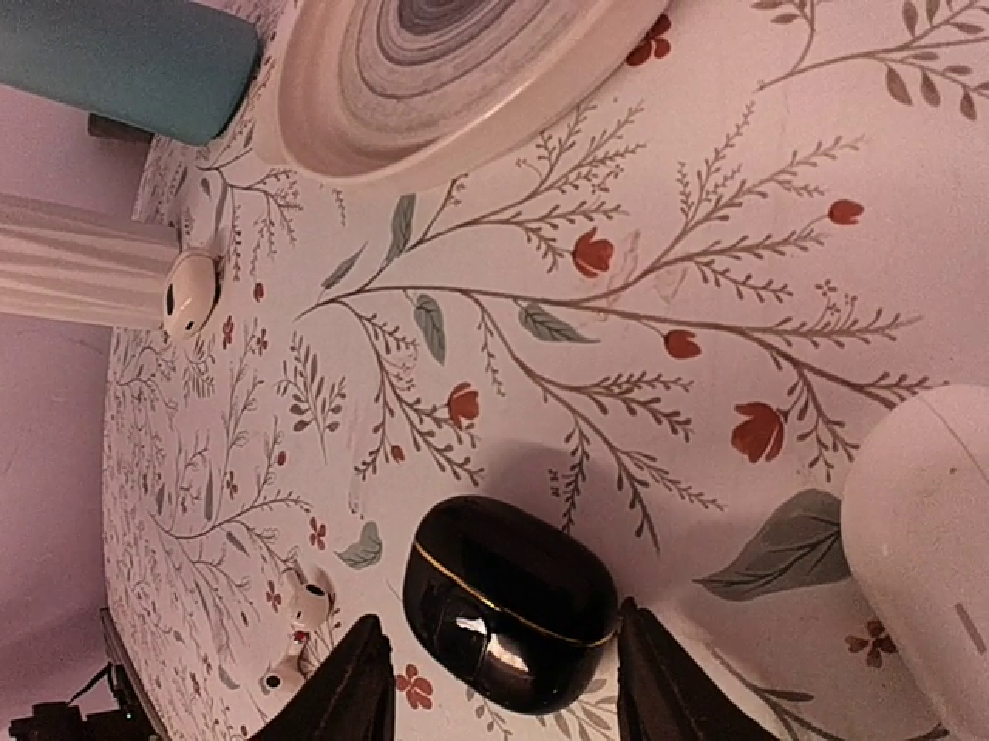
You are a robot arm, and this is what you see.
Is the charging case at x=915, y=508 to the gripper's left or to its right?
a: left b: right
b: right
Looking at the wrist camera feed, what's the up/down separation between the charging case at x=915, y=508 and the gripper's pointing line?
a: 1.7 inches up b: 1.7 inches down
a: 1.7 inches up
